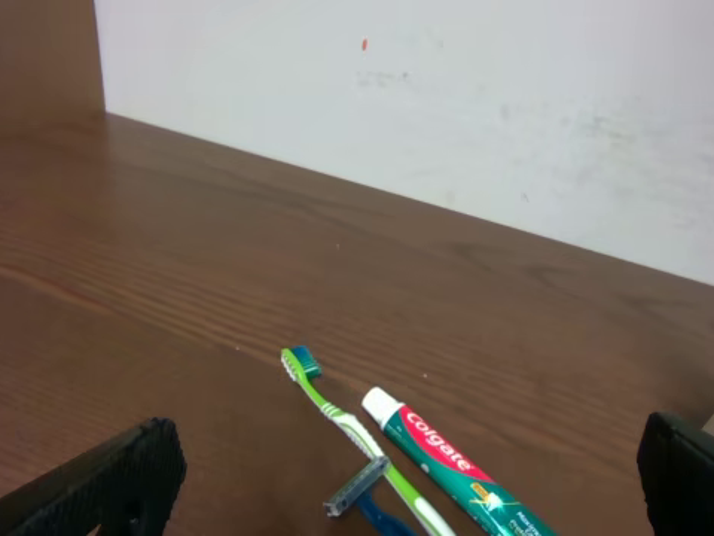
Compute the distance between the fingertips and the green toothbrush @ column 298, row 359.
9.7 inches

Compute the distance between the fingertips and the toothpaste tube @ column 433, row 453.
7.7 inches

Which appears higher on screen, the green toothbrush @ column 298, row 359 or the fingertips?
the green toothbrush @ column 298, row 359

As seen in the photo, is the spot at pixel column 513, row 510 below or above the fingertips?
below

